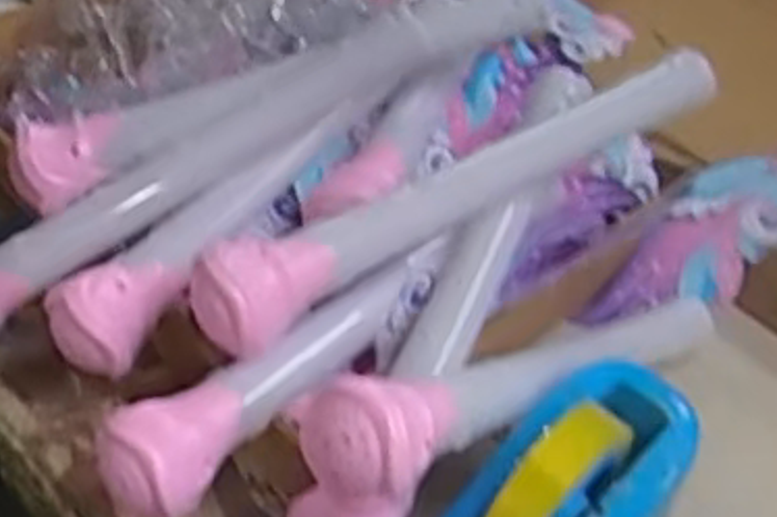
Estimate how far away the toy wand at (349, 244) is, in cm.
60.3
